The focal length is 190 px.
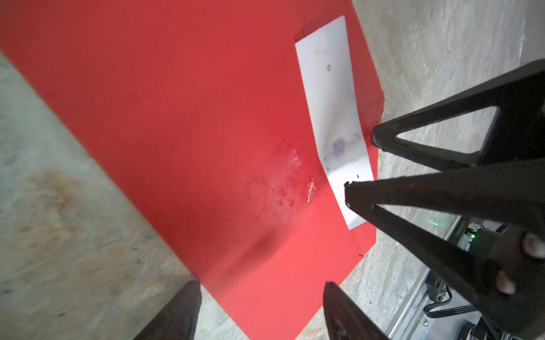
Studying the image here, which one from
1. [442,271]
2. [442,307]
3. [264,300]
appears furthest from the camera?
[442,307]

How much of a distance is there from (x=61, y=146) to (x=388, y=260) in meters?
0.266

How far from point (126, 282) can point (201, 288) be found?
3.4 centimetres

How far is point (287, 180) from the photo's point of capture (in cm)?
11.2

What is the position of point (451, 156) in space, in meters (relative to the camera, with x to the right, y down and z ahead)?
(0.126, -0.015, 0.127)

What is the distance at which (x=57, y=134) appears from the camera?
2.46 inches

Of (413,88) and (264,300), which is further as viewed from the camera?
(413,88)

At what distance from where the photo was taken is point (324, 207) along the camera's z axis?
5.27 inches

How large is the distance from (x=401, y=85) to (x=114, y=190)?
0.204 m

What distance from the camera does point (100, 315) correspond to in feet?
0.257

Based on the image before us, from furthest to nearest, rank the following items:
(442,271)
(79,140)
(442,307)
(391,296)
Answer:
(442,307)
(391,296)
(442,271)
(79,140)

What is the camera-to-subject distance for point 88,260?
0.239ft

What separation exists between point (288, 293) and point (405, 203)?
90 millimetres

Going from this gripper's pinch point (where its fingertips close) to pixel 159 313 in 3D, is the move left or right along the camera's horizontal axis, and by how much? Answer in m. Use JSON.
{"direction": "left", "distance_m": 0.037}

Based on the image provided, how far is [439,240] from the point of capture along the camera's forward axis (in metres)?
0.092

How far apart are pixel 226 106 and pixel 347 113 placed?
84 mm

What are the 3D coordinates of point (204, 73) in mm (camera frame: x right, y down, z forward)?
(-24, -42, 79)

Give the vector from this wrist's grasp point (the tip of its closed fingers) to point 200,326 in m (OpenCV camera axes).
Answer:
(-0.033, 0.023, 0.009)

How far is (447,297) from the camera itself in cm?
29.5

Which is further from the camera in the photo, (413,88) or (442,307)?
(442,307)

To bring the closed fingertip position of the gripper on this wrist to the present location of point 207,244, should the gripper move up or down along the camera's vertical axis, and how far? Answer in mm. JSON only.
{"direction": "up", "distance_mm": 21}

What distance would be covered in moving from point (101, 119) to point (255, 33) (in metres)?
0.070

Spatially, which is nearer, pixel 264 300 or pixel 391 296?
pixel 264 300

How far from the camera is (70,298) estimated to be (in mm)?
72

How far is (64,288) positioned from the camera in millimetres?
71

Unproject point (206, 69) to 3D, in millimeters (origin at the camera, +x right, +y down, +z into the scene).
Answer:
(-24, -43, 79)

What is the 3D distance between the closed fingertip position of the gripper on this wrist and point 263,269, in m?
0.023
